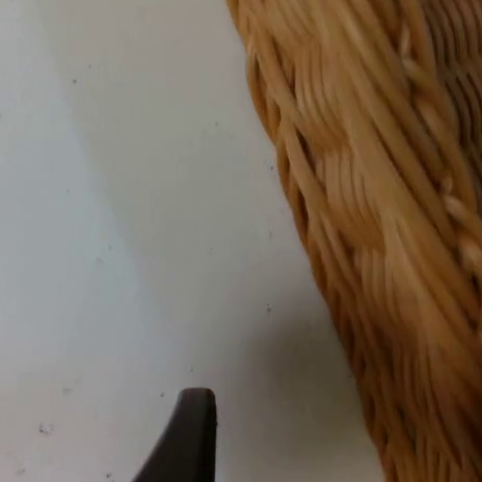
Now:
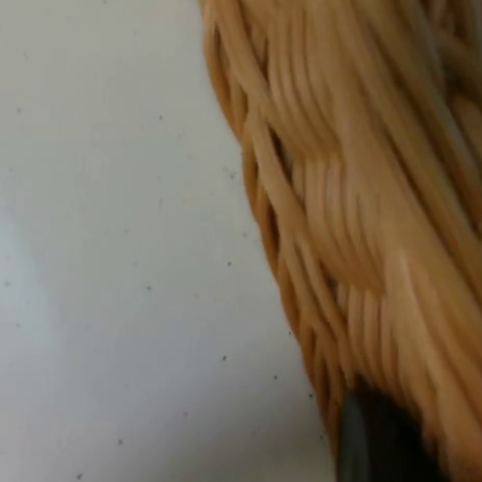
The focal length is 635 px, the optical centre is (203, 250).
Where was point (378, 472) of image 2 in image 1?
on the gripper
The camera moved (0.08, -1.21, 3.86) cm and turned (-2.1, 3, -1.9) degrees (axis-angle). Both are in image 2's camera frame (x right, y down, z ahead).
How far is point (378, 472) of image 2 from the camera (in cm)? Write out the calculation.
Match in image 1: it moves with the camera, so can't triangulate
Depth by eye ≈ 8.5 cm
